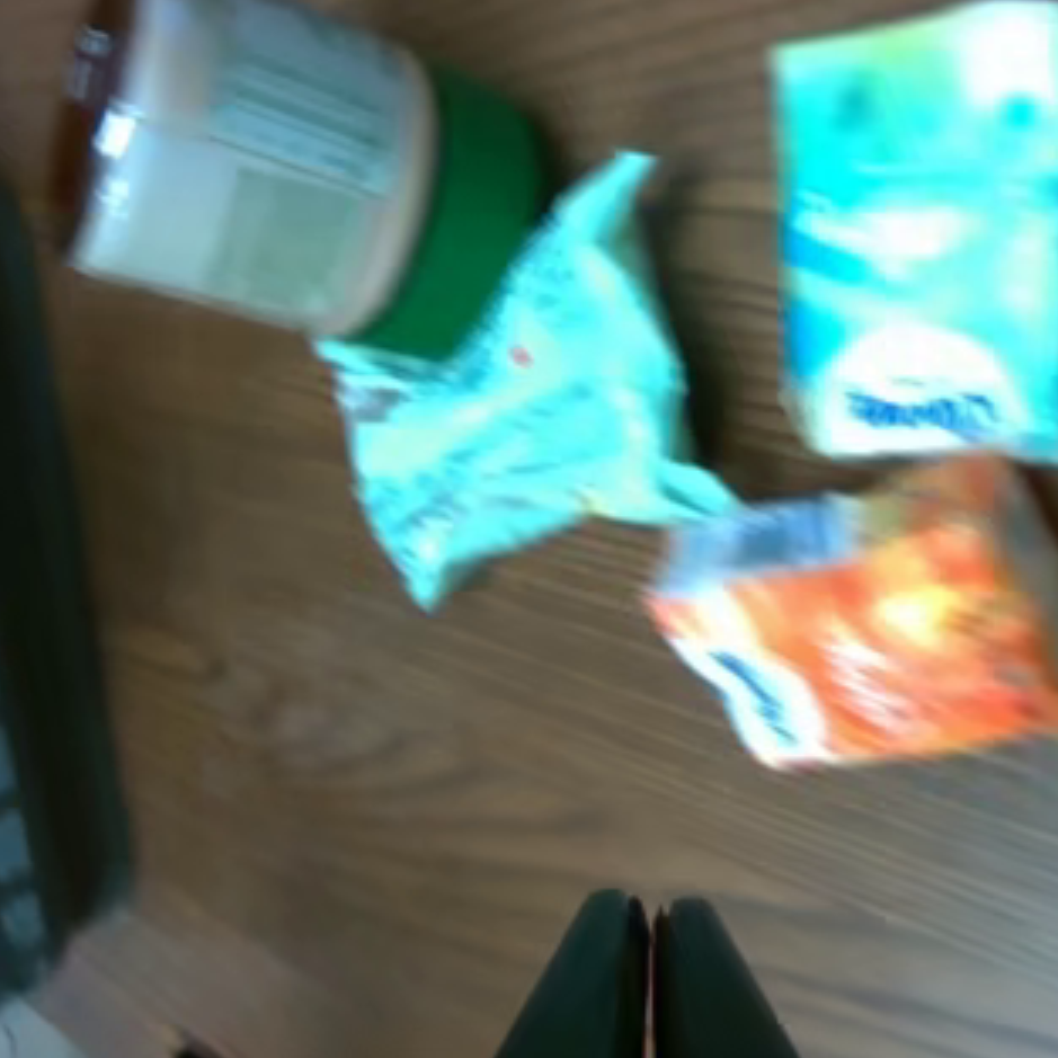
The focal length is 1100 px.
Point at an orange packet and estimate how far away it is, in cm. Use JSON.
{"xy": [877, 613], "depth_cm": 18.8}
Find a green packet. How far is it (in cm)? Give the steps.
Location: (934, 109)
Endpoints: (939, 15), (939, 451)
Apparent span = 451 − 15 = 436 px
True span ≈ 7.1 cm
Depth = focal length × true span / apparent span = 1100 × 7.1 / 436 = 17.9 cm
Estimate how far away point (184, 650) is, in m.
0.415
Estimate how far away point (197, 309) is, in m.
0.360
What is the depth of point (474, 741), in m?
0.327
